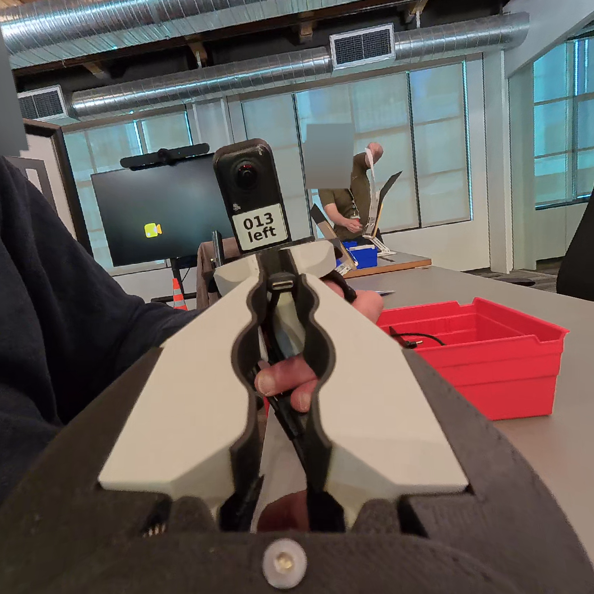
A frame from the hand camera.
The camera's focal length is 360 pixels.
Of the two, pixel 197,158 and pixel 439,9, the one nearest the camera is pixel 197,158.
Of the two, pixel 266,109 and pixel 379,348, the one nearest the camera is pixel 379,348.
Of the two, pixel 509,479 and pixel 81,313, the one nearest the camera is pixel 509,479.
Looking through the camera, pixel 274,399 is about 24 cm away.
